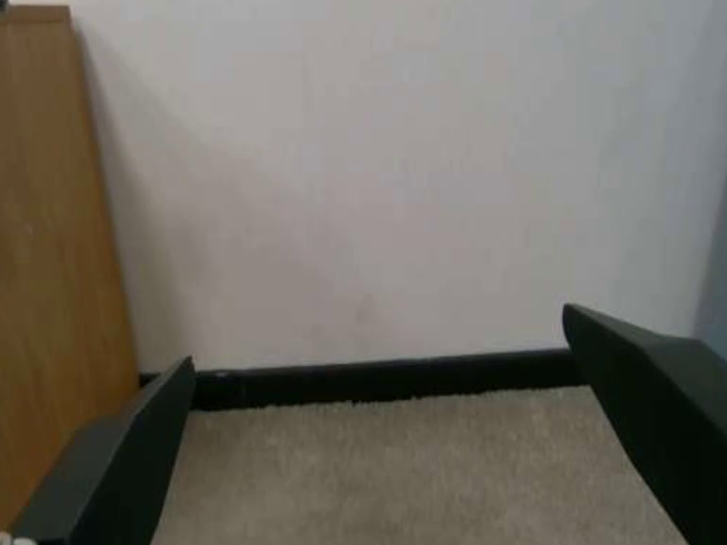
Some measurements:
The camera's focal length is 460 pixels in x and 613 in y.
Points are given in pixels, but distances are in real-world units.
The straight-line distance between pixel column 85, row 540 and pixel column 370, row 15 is 21.1 inches.
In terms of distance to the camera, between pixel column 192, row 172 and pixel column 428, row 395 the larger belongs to pixel column 428, row 395.
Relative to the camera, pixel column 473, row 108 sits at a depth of 23.0 inches.
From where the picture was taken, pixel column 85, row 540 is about 3.2 inches away.
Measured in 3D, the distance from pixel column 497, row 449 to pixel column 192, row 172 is 19.5 inches.
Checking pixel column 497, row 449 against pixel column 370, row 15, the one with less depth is pixel column 370, row 15.
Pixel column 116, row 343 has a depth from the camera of 23.8 inches.
